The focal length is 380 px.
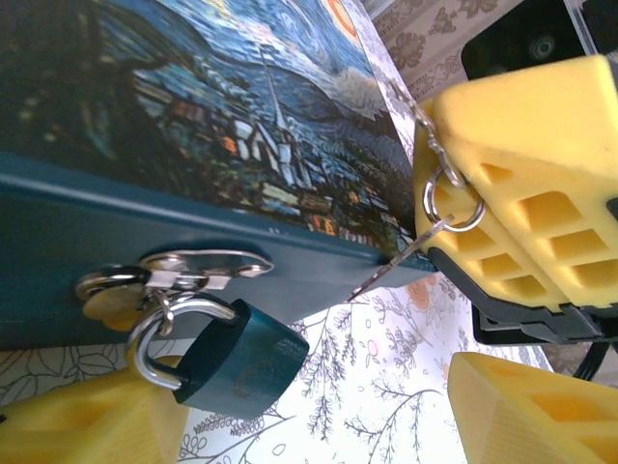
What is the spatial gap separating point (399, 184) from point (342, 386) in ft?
0.339

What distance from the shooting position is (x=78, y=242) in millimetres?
47

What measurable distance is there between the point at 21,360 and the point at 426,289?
0.266 meters

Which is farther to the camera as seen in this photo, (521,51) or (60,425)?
(521,51)

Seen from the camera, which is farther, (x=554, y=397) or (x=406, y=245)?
(x=406, y=245)

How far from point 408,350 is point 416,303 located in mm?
48

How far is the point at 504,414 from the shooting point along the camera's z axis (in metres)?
0.069

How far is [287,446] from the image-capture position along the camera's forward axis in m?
0.134

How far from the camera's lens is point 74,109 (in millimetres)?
43

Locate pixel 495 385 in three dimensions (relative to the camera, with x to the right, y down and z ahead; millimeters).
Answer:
(36, 30, 72)

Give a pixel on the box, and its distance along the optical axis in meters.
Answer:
(193, 116), 0.057 meters

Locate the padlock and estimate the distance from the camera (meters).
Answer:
(237, 362), 0.074 meters

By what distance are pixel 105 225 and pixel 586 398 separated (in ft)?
0.279

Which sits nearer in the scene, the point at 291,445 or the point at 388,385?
the point at 291,445

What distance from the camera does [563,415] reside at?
7.2 centimetres

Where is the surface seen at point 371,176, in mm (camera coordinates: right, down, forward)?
(15, -15, 99)

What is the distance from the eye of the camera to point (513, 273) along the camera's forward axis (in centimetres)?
9.6

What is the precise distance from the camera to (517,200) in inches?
3.06

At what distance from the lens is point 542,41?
0.143m

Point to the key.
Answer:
(386,268)
